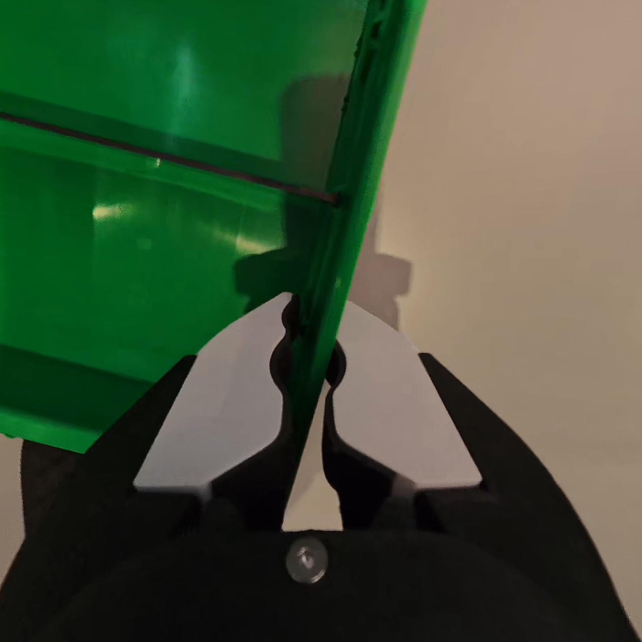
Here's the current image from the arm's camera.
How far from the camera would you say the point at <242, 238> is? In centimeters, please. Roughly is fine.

19

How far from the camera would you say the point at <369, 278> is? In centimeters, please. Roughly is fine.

19

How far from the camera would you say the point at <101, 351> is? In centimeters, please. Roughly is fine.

21

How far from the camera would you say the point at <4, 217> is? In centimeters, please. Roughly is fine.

19

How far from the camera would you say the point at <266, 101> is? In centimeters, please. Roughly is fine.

17

